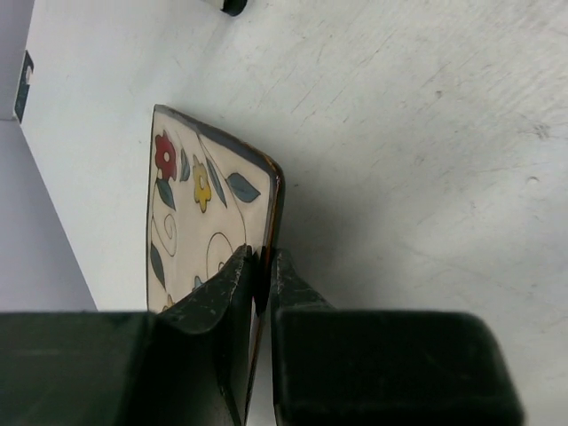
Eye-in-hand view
depth of the surface at 427,300: 179 millimeters
the surface at 427,300 to the surface at 558,248 dist: 61 millimeters
distance the surface at 126,18 to the surface at 343,207: 274 millimeters
distance from camera to the surface at 126,18: 315 millimeters
camera range to the surface at 138,221: 347 millimeters
the surface at 558,248 depth: 142 millimeters
the surface at 151,97 z distance from camera: 306 millimeters
farther one between the surface at 343,207 and the surface at 256,131: The surface at 256,131
